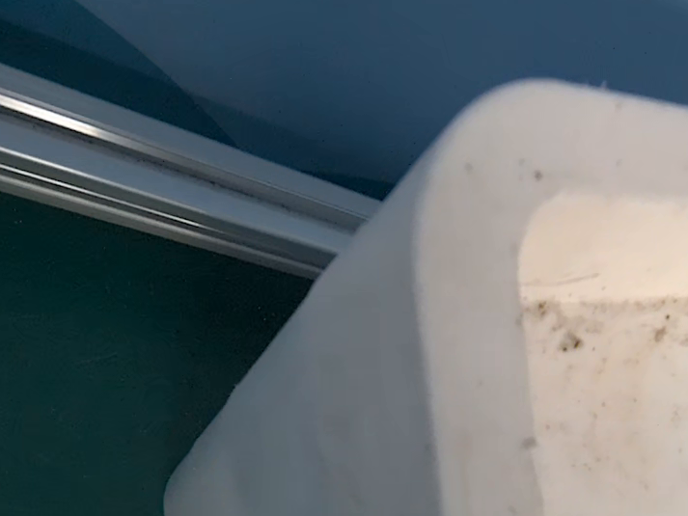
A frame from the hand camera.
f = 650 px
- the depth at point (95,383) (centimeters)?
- 31.9 centimeters
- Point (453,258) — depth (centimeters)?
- 7.7 centimeters
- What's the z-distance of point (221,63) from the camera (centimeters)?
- 29.7 centimeters
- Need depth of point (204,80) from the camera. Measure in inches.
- 12.1 inches
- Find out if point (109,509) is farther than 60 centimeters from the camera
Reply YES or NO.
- NO
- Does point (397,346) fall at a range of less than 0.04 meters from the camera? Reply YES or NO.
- NO
